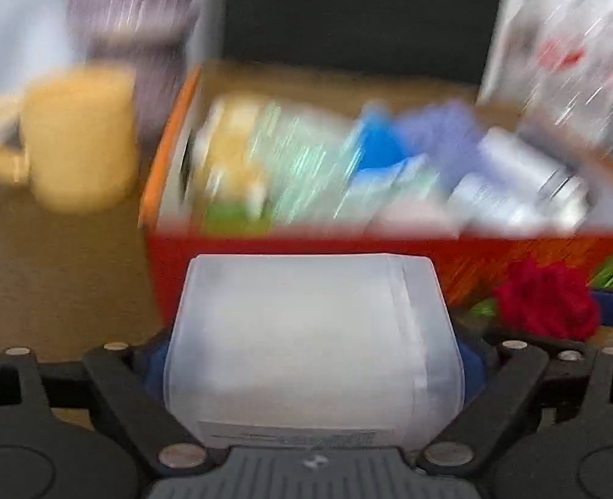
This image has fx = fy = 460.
Looking at the spot at pixel <85, 3> and the spot at pixel <406, 224>, the camera sits closer to the spot at pixel <406, 224>.
Looking at the spot at pixel <534, 147> and the spot at pixel <41, 161>, the camera sits closer to the spot at pixel <41, 161>.
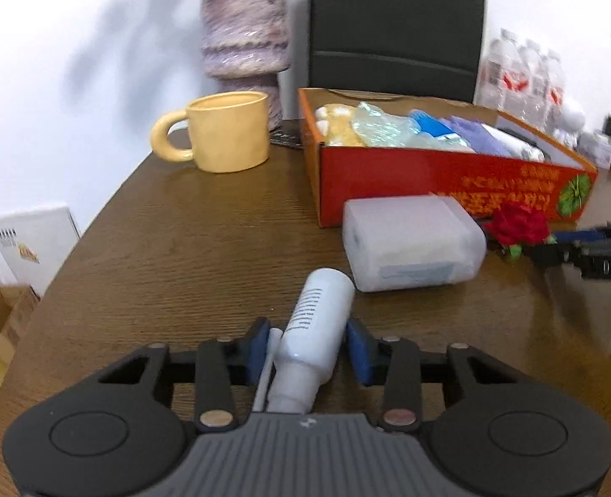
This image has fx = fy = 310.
Looking at the spot at pixel <466, 49> and the spot at pixel <167, 306>, the camera sits closer to the spot at pixel <167, 306>.
Looking at the spot at pixel <508, 207> and the spot at pixel <111, 333>, the camera sits closer to the spot at pixel <111, 333>.
